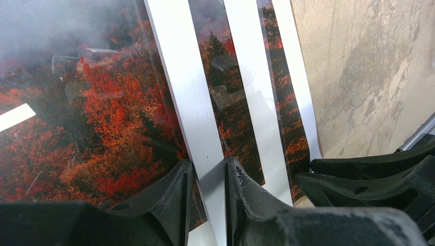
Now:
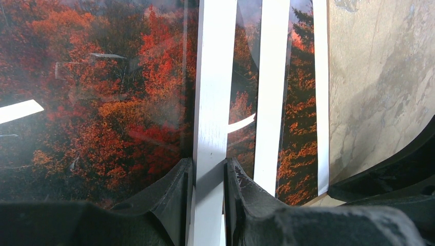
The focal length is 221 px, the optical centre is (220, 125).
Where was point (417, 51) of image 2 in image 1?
[387, 41]
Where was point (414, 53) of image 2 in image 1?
[384, 44]
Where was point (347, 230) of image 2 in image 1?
on the gripper
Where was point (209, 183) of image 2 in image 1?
moved
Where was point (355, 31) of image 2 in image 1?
[308, 22]
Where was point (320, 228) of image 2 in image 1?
on the gripper
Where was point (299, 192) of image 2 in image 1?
hidden
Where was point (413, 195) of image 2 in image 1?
hidden
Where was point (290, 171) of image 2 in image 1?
hidden
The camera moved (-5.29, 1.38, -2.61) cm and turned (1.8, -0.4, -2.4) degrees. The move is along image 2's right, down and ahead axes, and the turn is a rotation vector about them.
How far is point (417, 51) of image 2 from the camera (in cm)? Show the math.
In image 1: (387, 41)
Lens distortion: small
Corrected for the turn = (387, 41) rotated by (-1.8, 0.4, 2.4) degrees = (391, 55)
Parallax in x = 391 - 417 = -26 px
Pixels from centre = 391 - 220 = 171 px
Depth = (focal length * move right - pixels from centre * move ahead) / parallax = (221 * (-5.29) - 171 * (-2.61)) / (-26) = (-1169.09 - (-446.31)) / (-26) = -722.78 / (-26) = 27.8 cm
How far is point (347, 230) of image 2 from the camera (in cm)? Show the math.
In image 1: it moves with the camera, so can't triangulate
Depth: about 3.1 cm
